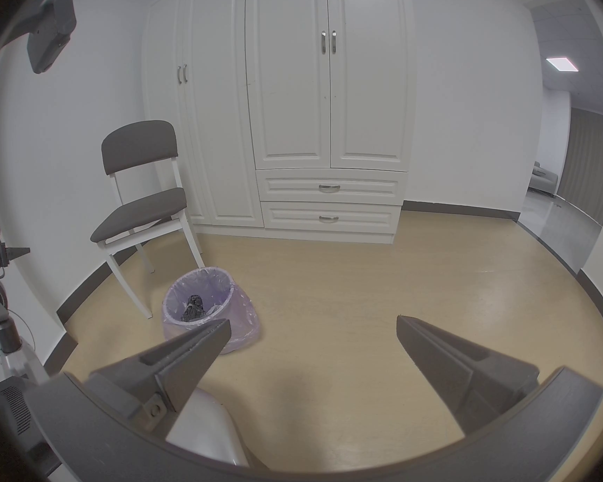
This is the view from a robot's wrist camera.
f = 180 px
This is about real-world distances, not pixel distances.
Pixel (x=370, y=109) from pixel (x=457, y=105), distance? 0.982 m
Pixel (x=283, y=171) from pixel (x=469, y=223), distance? 1.592 m
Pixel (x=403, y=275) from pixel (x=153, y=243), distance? 1.724 m
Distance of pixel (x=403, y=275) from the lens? 0.814 m
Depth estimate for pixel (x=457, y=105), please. 0.853 m
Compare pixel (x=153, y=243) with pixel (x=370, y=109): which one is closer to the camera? pixel (x=370, y=109)
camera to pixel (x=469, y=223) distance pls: 1.196 m
